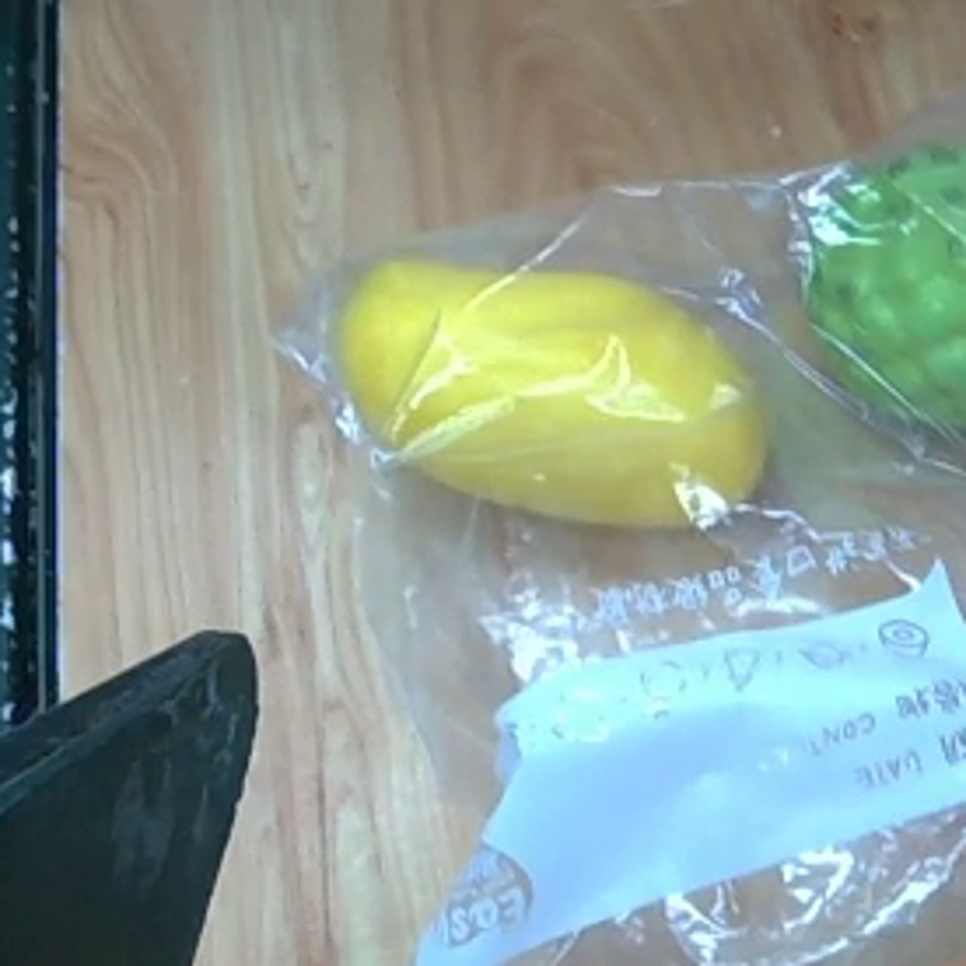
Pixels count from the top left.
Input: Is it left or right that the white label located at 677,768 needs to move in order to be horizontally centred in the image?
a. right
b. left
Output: b
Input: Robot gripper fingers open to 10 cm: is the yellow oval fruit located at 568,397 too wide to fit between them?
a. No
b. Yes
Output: a
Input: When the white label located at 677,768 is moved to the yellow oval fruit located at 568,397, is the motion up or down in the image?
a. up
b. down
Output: a
